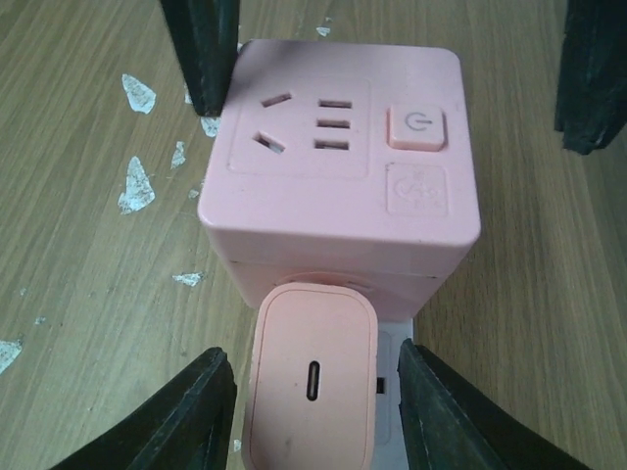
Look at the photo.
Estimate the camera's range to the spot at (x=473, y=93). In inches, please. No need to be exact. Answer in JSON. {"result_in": 8}
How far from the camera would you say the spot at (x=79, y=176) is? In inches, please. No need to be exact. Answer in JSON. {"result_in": 8}
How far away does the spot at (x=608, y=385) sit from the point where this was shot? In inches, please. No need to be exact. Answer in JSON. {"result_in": 6}
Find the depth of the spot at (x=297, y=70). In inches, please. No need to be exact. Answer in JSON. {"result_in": 4}
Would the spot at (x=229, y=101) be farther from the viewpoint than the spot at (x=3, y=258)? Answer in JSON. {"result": false}
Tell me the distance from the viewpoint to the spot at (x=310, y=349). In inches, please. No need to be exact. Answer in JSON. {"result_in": 3}
